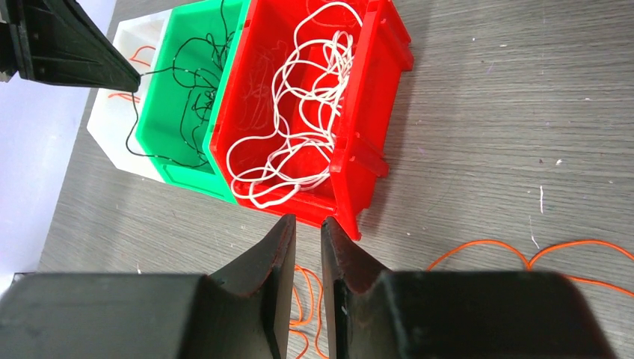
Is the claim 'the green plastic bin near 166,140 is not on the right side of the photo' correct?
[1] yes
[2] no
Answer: [1] yes
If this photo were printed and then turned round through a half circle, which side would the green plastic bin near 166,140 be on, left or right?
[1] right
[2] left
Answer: [1] right
